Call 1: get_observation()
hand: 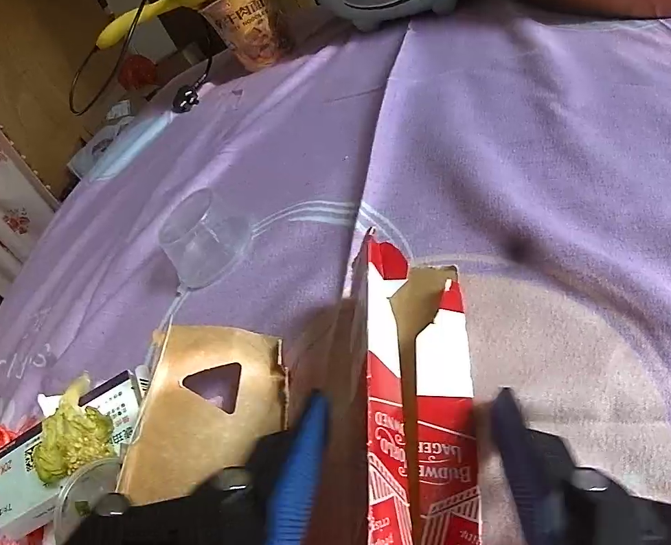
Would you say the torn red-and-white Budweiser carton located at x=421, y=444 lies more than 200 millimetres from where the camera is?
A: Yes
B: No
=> B
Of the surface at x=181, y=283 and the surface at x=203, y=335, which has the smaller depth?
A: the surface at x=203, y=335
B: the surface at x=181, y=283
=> A
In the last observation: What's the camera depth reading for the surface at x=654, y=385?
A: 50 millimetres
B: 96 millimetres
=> B
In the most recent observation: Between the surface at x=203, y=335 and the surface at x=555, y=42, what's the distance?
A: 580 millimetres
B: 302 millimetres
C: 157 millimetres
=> B
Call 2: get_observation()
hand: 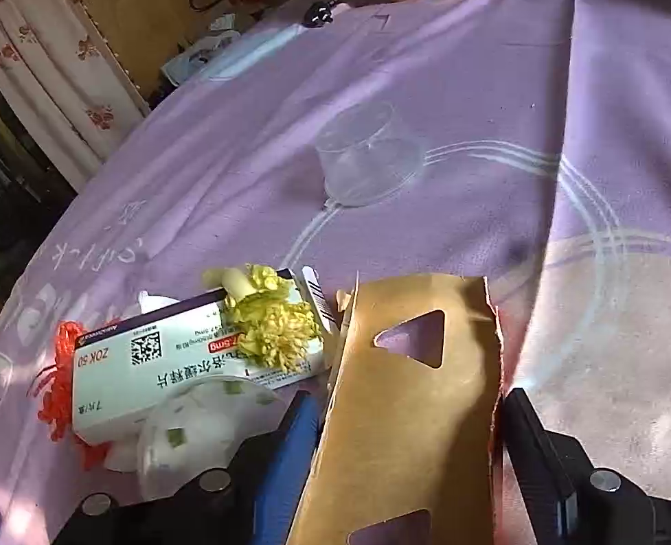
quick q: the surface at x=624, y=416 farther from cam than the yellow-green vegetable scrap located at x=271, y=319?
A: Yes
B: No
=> B
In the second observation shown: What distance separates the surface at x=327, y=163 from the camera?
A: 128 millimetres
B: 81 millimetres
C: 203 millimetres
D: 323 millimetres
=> C
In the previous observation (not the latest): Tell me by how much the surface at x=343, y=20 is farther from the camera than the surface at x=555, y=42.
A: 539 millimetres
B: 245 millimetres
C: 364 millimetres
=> B
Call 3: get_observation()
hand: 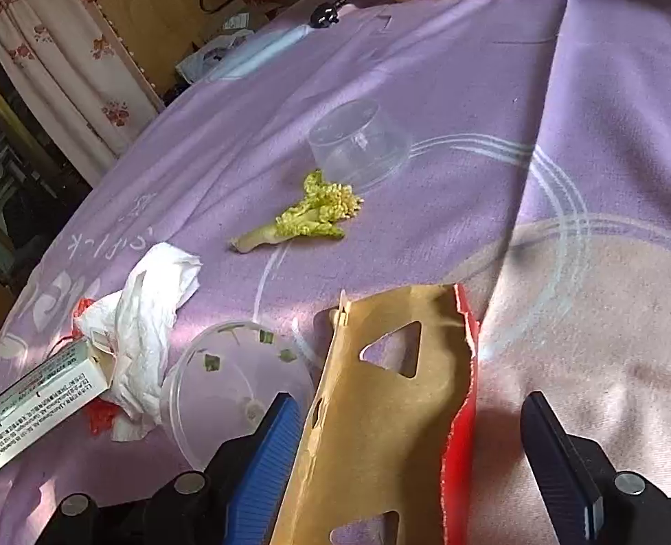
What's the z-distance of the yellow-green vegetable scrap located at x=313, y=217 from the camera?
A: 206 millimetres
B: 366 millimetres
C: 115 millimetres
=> A
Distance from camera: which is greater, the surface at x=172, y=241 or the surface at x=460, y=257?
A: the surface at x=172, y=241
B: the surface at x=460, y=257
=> A
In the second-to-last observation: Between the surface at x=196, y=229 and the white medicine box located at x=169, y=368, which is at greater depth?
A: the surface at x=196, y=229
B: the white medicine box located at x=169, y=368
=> A
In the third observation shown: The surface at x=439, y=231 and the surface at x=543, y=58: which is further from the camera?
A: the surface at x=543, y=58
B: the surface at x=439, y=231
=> A
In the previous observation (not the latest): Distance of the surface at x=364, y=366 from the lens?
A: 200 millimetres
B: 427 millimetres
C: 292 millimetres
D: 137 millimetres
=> D
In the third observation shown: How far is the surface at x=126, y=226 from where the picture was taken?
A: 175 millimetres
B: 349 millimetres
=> B
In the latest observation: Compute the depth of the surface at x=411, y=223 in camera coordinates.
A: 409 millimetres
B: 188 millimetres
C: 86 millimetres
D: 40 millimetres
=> B
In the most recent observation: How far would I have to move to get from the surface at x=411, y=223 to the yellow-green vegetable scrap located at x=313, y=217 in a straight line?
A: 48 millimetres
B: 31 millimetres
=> A
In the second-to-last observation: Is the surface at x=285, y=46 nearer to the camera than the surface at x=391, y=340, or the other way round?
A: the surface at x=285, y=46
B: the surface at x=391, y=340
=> B
